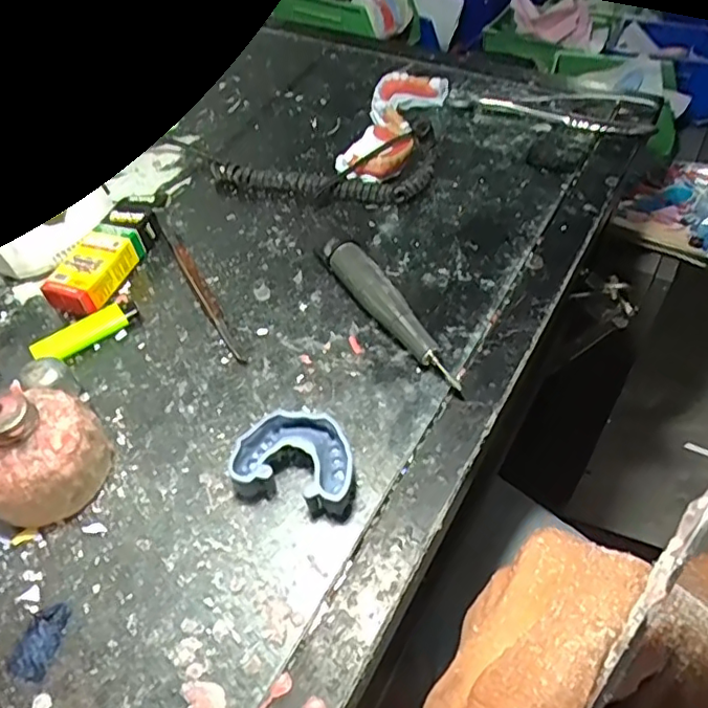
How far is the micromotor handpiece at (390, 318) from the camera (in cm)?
43.7
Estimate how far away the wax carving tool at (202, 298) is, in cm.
47.7
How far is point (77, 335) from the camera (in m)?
0.445
